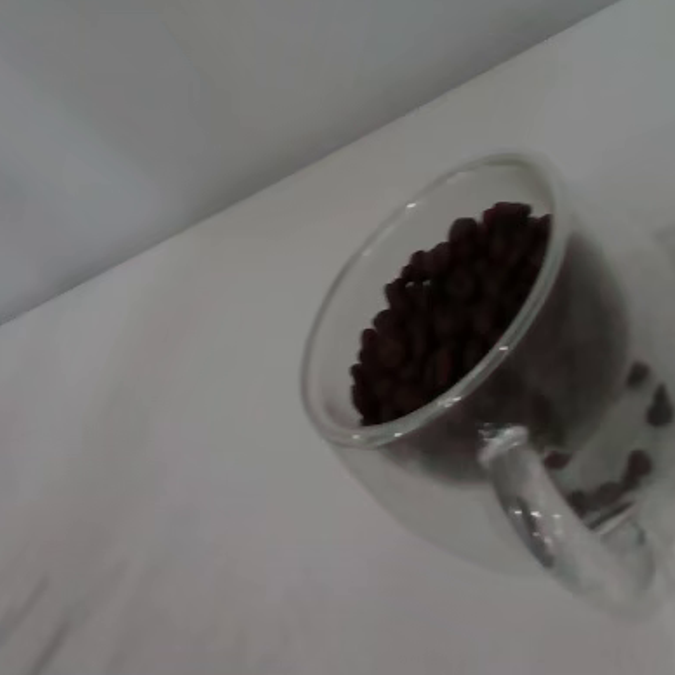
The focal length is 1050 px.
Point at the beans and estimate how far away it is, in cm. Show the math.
Pixel: (447, 303)
Opposite edges: (357, 410), (531, 211)
Apparent size = √((531 − 357)² + (410 − 211)²) = 264 px
True size ≈ 7.1 cm
Depth = focal length × true size / apparent size = 1050 × 7.1 / 264 = 28.2 cm
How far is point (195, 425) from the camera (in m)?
0.506
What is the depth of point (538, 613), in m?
0.287
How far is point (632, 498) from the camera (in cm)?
27.7
